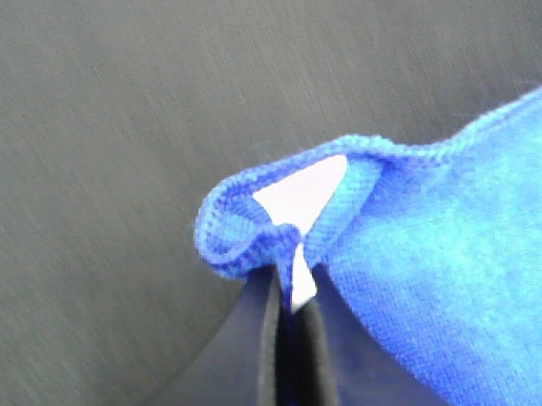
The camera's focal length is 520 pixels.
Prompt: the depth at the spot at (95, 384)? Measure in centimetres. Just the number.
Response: 21.8

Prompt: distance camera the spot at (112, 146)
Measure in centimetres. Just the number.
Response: 28.3

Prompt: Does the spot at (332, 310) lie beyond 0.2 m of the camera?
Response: Nope

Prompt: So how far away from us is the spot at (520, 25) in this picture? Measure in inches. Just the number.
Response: 12.3

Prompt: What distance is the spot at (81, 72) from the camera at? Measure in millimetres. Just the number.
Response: 316

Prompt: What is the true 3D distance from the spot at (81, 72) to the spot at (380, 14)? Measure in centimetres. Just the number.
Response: 19.2

